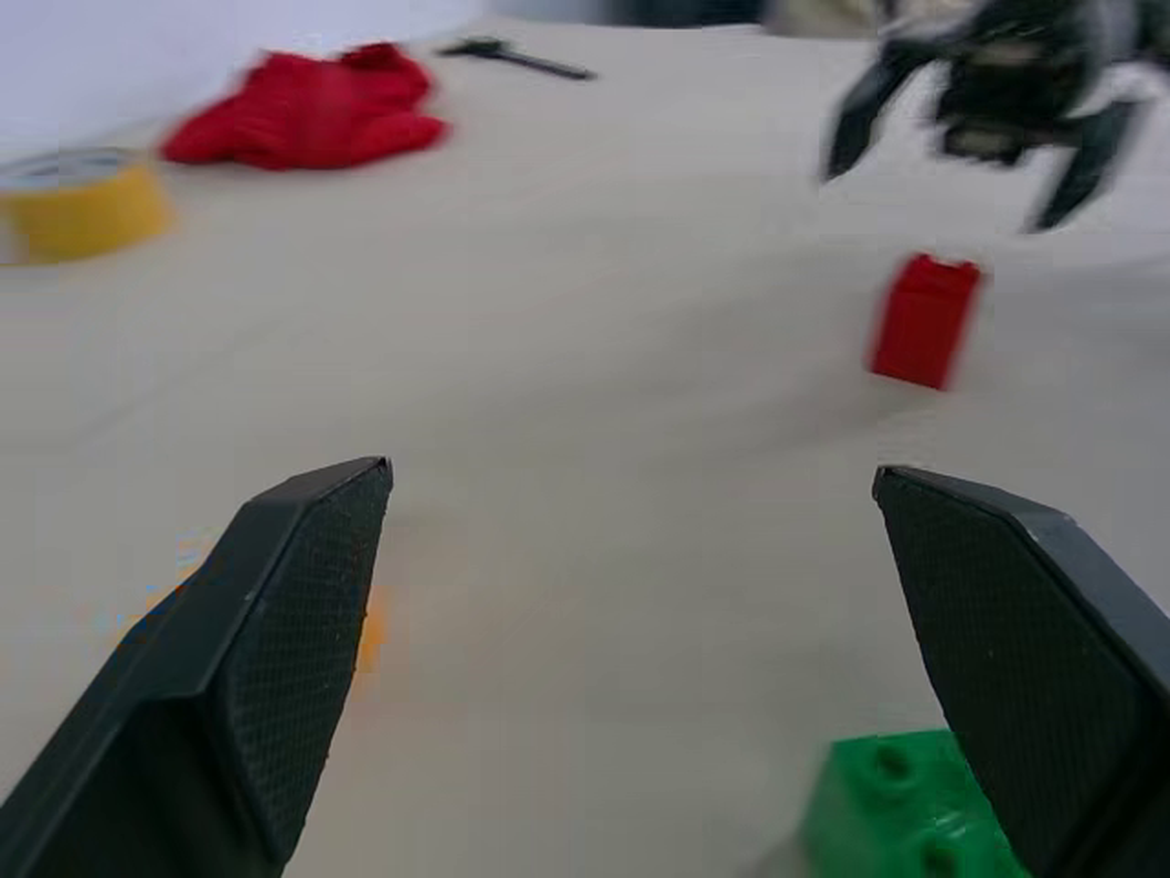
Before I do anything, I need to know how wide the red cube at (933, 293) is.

About 3.1 centimetres.

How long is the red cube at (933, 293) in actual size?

About 4.6 centimetres.

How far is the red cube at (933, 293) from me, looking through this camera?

About 26.6 centimetres.

